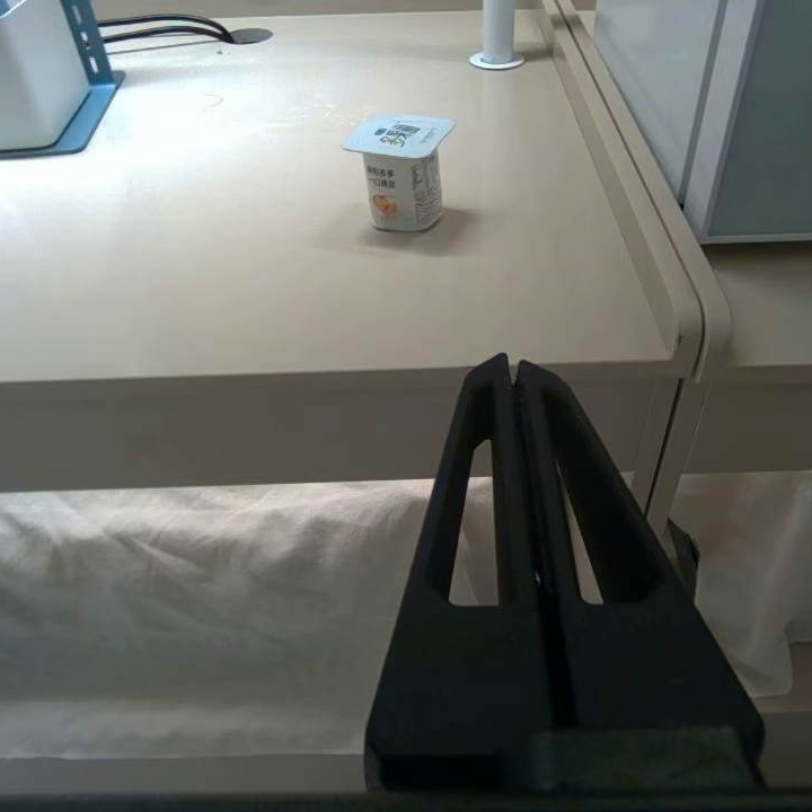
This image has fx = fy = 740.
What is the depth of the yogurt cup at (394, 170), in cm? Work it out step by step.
Real size ≈ 7.7 cm
Endpoints: (389, 230), (400, 115)
Apparent size = √((400 − 389)² + (230 − 115)²) = 116 px
Depth = focal length × real size / apparent size = 740 × 7.7 / 116 = 49.1 cm
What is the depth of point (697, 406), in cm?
44.1
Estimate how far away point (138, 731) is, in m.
0.762
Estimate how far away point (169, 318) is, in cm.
44.4
